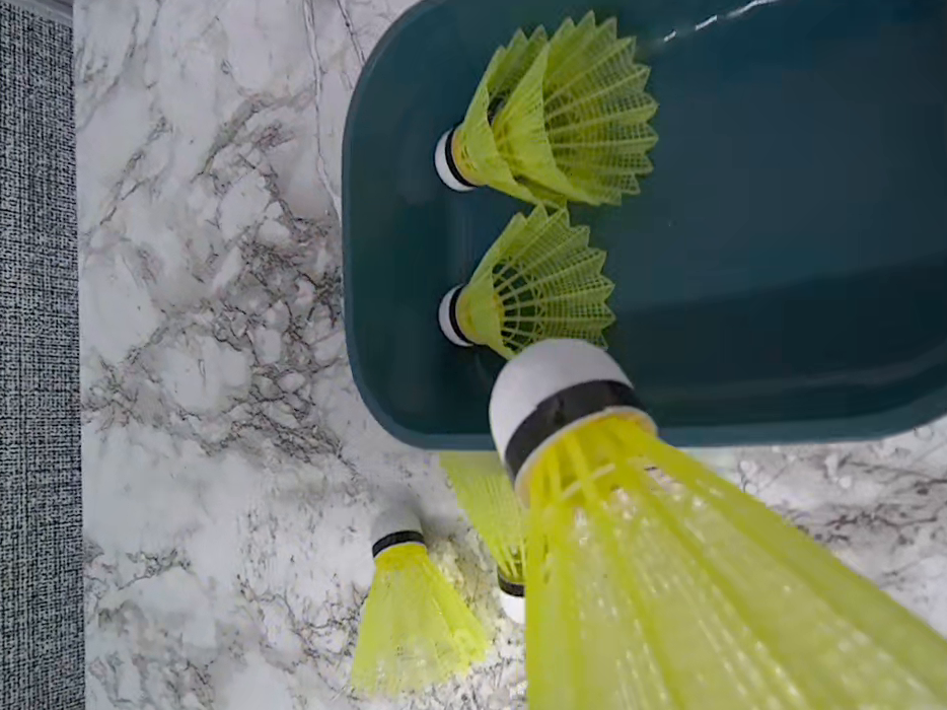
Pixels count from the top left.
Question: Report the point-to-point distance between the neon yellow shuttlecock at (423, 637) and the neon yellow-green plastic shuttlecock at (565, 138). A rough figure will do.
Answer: 205 millimeters

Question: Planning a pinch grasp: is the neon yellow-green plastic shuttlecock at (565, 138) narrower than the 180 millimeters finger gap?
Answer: yes

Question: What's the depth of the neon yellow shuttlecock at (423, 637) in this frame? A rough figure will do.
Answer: 299 millimeters

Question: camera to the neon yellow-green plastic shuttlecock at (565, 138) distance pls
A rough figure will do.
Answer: 269 millimeters

